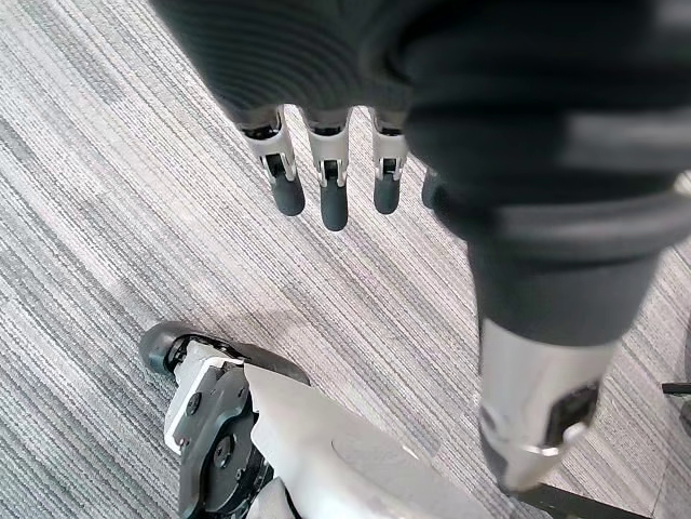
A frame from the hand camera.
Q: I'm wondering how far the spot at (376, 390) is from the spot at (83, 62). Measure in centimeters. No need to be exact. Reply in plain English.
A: The estimated distance from the spot at (376, 390) to the spot at (83, 62) is 63 centimeters.
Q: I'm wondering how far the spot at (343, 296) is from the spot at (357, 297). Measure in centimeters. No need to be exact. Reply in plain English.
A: The estimated distance from the spot at (343, 296) to the spot at (357, 297) is 2 centimeters.
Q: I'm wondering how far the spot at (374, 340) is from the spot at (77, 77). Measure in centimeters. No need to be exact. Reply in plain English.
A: The estimated distance from the spot at (374, 340) to the spot at (77, 77) is 56 centimeters.
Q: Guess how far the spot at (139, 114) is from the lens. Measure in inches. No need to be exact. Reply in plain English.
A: Relative to the camera, the spot at (139, 114) sits at a depth of 18 inches.
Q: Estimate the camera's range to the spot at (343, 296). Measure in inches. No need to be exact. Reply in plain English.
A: The spot at (343, 296) appears at a camera distance of 20 inches.
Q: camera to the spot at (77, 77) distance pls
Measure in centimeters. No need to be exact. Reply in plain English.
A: Along the camera's viewing axis, the spot at (77, 77) is 45 centimeters out.
